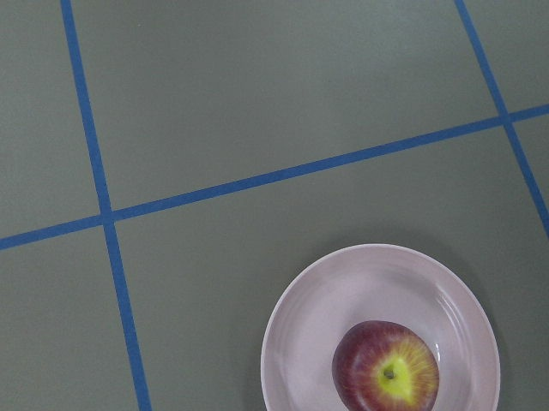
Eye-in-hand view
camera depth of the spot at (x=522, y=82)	416 mm.
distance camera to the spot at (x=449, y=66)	415 mm.
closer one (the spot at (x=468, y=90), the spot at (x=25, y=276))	The spot at (x=25, y=276).
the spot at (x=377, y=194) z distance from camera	386 mm.
